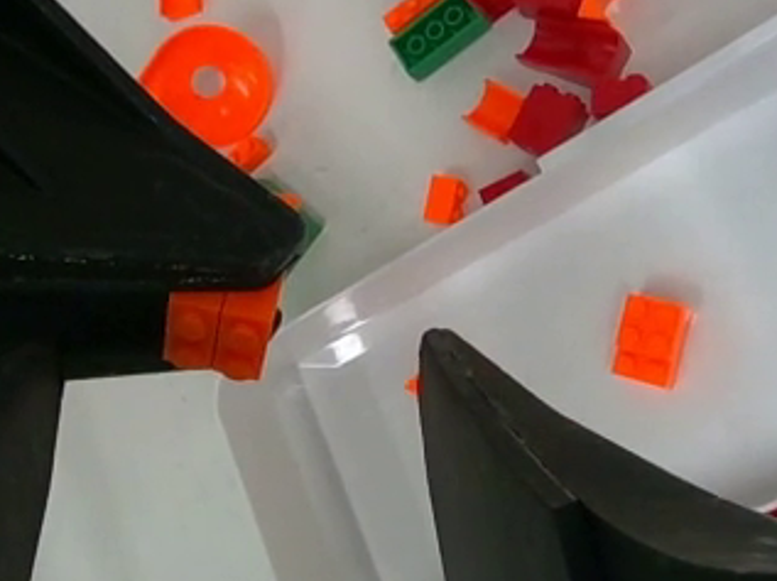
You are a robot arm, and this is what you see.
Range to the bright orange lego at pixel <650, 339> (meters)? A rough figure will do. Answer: That's 0.27 m.
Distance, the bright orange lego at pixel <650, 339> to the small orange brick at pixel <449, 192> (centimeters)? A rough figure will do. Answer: That's roughly 8 cm.
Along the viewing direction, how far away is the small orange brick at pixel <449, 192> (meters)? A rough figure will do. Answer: Close to 0.32 m.
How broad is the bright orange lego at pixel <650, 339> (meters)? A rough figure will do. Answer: 0.02 m or so.
